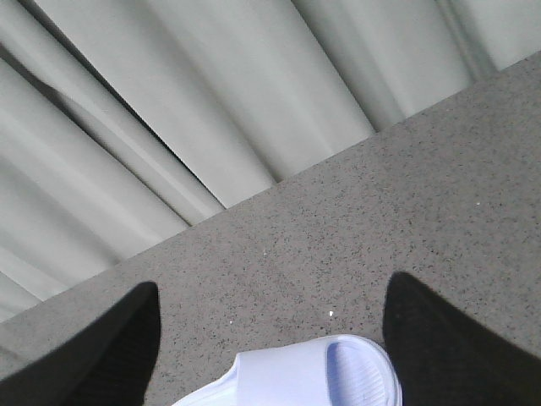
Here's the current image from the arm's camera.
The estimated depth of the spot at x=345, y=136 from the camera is 0.592 m.
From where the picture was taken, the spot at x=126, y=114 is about 0.583 m away.
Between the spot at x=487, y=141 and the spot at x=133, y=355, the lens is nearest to the spot at x=133, y=355.
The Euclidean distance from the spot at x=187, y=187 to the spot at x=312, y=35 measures 0.294 m.
